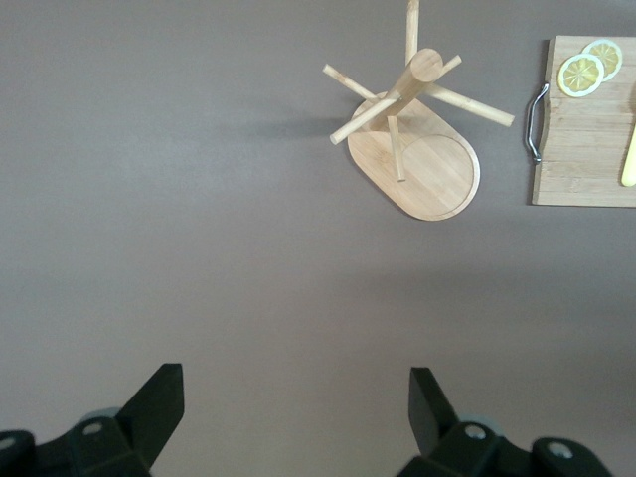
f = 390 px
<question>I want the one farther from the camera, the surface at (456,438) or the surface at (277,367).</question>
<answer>the surface at (277,367)</answer>
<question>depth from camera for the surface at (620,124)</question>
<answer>approx. 21.9 inches</answer>
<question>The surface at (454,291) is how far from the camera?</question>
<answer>approx. 24.2 inches</answer>
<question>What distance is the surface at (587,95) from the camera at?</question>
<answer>approx. 21.7 inches</answer>
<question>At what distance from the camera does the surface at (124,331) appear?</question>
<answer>approx. 24.7 inches</answer>
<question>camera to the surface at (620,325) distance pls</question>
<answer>approx. 24.5 inches</answer>
